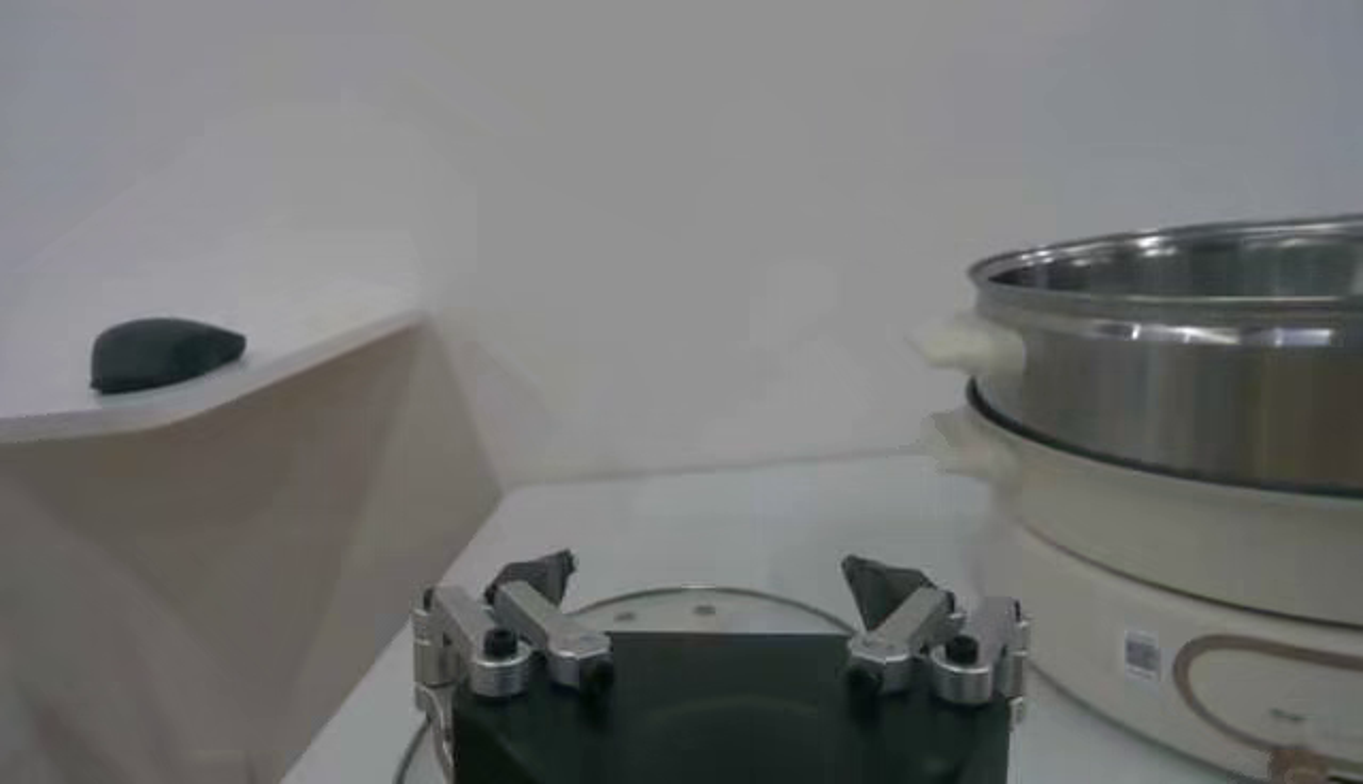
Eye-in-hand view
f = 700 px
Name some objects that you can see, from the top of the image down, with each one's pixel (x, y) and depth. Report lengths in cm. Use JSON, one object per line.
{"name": "black computer mouse", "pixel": [152, 352], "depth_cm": 44.4}
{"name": "stainless steel steamer pot", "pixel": [1212, 352], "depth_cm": 27.3}
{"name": "white electric cooker", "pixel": [1163, 429], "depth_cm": 29.0}

